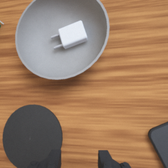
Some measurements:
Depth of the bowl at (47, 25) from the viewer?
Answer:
0.236m.
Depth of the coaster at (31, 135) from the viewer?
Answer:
0.217m.
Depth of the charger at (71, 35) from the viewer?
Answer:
0.214m.
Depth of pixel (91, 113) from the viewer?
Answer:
0.211m.
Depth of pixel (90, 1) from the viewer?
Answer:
0.207m.
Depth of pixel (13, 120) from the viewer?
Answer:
0.225m.
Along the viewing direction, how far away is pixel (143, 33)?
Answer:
0.216m.
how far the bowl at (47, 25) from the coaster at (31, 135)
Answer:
0.181m.
